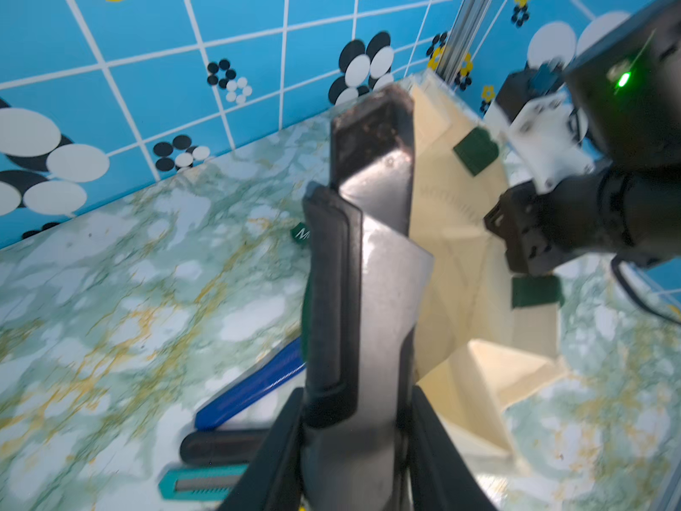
(1) Okay, how far behind the surface at <574, 308> does the surface at <454, 86> sit? Use mm. No need to be exact.
Solution: approximately 230 millimetres
(2) does the surface at <69, 303> sit further than 270 millimetres away from the lens
Solution: yes
(3) Depth check: which is nearer the camera, the surface at <82, 388> or the surface at <80, 220>?
Solution: the surface at <82, 388>
